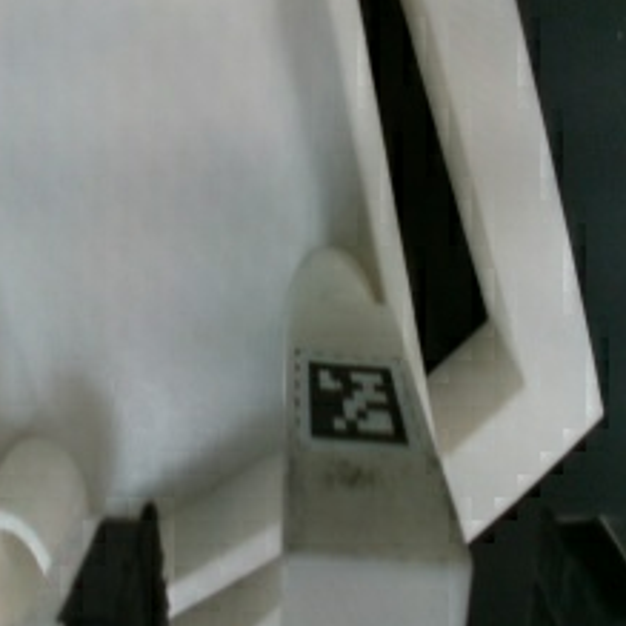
distance the spot at pixel <541, 55> and the spot at pixel <341, 384>
A: 9.6cm
B: 4.9cm
Answer:
A: 9.6cm
Could you tell me how far apart the spot at pixel <518, 478> and the spot at pixel <55, 161> really are?
A: 15.7cm
B: 32.7cm
C: 3.6cm
D: 7.5cm
Answer:
A: 15.7cm
Find the depth of the spot at pixel <55, 161>.
A: 34.4cm
B: 14.5cm
C: 52.9cm
D: 22.3cm
Answer:
B: 14.5cm
In terms of distance to the camera, which is greater: the spot at pixel <38, 553> or the spot at pixel <341, 384>?
A: the spot at pixel <38, 553>
B: the spot at pixel <341, 384>
Answer:
A: the spot at pixel <38, 553>
